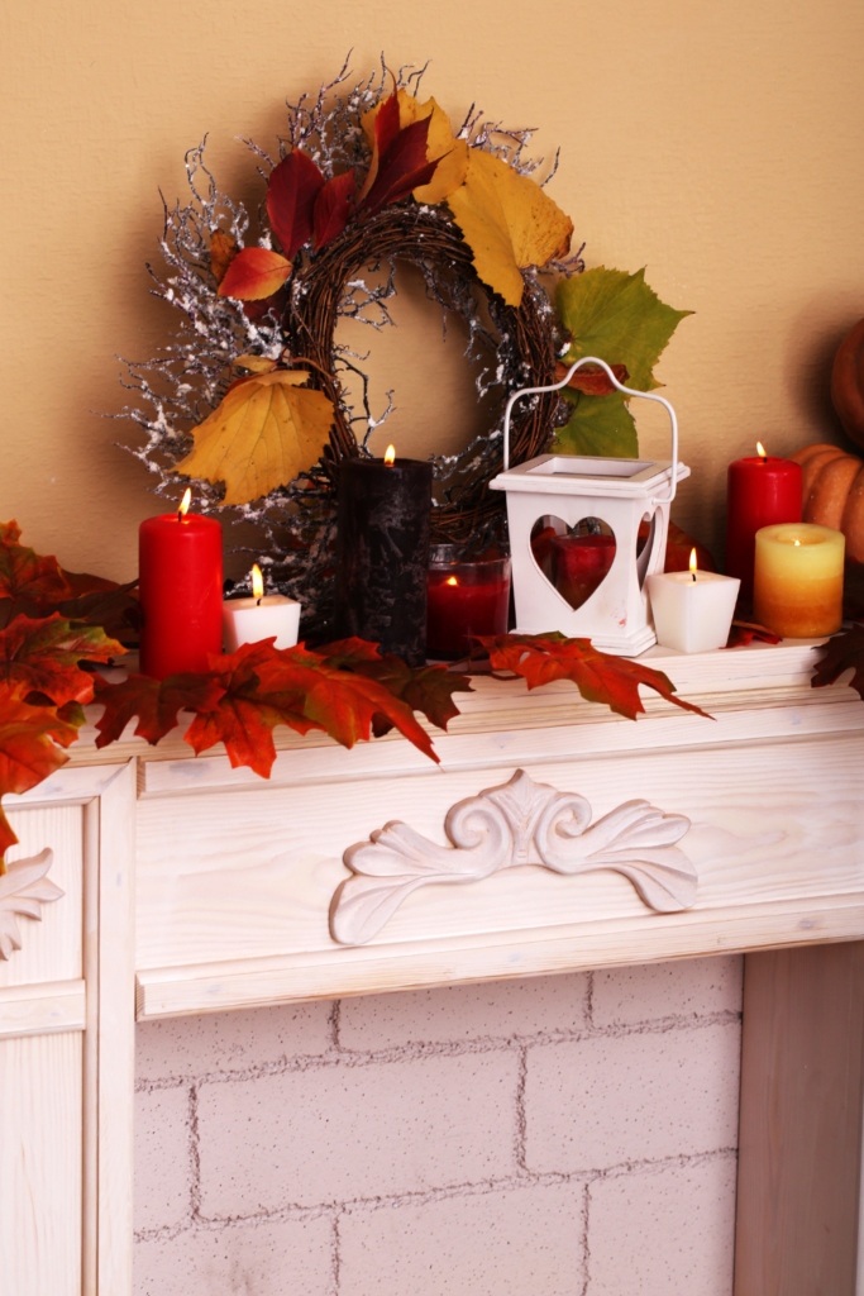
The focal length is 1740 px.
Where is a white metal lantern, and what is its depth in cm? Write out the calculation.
Position in the image: (583, 501)
Opposite edges: (586, 357), (596, 647)
Span in pixels = sqrt((596 - 586)^2 + (647 - 357)^2) = 290 px
Real span ≈ 20.6 cm
Distance from the camera = focal length * real span / span in pixels = 1740 * 20.6 / 290 = 123.6 cm
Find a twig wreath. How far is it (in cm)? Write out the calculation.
Position in the image: (295, 301)
Opposite edges: (156, 491), (555, 161)
Span in pixels = sqrt((555 - 156)^2 + (491 - 161)^2) = 518 px
Real span ≈ 38.1 cm
Distance from the camera = focal length * real span / span in pixels = 1740 * 38.1 / 518 = 128.0 cm
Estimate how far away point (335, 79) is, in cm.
130.5
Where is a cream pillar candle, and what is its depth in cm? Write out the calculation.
Position in the image: (800, 580)
Opposite edges: (797, 523), (801, 638)
Span in pixels = sqrt((801 - 797)^2 + (638 - 523)^2) = 115 px
Real span ≈ 8.4 cm
Distance from the camera = focal length * real span / span in pixels = 1740 * 8.4 / 115 = 127.1 cm
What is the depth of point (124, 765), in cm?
112.5
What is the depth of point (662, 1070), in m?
1.548
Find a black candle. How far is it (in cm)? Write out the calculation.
Position in the image: (382, 554)
Opposite edges: (382, 460), (385, 651)
Span in pixels = sqrt((385 - 382)^2 + (651 - 460)^2) = 191 px
Real span ≈ 13.1 cm
Distance from the camera = focal length * real span / span in pixels = 1740 * 13.1 / 191 = 119.3 cm
